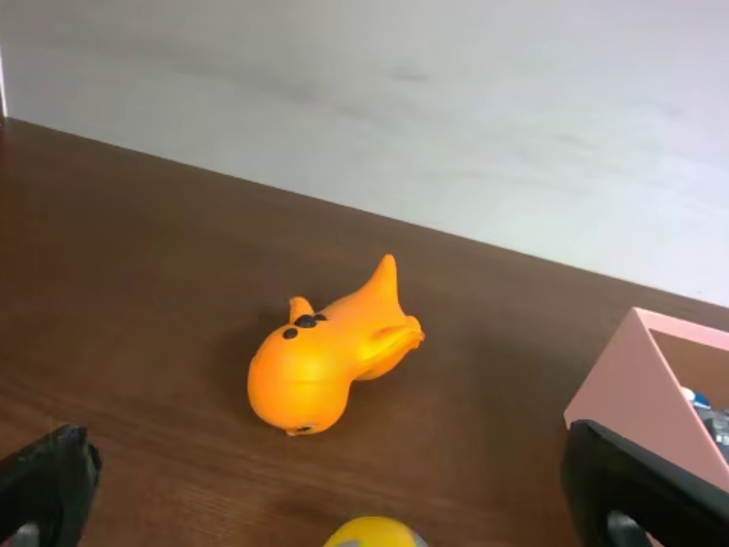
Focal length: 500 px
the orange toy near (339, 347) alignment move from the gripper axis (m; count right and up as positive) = 0.004, -0.098
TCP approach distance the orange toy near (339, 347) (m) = 0.178
